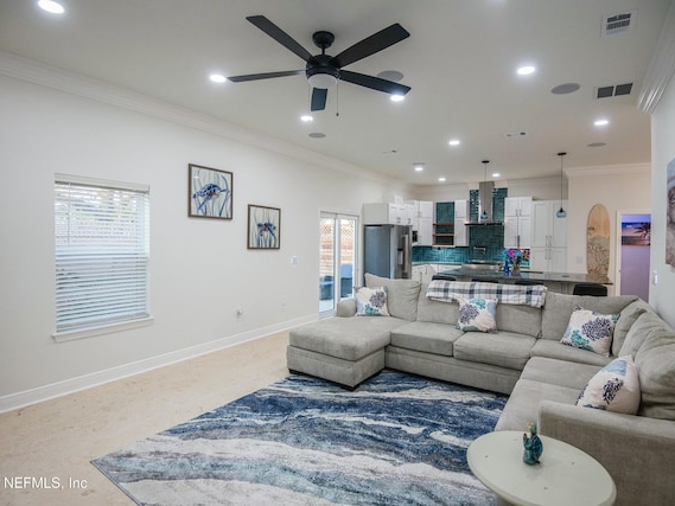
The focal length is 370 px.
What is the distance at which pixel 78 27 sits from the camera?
8.61 feet

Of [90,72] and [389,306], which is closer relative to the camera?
[90,72]

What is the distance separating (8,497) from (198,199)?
316 cm

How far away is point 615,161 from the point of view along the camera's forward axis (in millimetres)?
6606

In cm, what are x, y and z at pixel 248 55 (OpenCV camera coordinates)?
(-73, -163, 302)

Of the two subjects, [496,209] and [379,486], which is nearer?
[379,486]

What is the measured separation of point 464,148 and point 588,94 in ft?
7.32

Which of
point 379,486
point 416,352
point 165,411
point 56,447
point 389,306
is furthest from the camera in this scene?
point 389,306

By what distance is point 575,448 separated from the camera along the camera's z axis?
1.64 meters

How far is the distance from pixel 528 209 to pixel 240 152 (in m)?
6.35

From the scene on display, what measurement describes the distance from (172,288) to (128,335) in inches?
26.4

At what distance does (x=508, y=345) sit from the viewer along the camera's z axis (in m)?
3.34

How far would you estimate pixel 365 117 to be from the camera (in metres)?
4.49

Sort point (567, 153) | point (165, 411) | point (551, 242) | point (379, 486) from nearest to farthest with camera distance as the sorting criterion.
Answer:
point (379, 486) < point (165, 411) < point (567, 153) < point (551, 242)

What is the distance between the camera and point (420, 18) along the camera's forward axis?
2.49m

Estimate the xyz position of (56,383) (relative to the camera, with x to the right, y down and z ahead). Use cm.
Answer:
(-254, 118, 331)

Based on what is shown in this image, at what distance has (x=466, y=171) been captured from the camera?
7751mm

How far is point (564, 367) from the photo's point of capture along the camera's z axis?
281 cm

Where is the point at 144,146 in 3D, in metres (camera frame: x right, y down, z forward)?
(-2.07, -1.15, 3.94)

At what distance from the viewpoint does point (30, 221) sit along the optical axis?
10.3 ft

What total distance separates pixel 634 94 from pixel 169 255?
519 centimetres

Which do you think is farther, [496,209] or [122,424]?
[496,209]

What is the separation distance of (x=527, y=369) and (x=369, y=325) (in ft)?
5.38
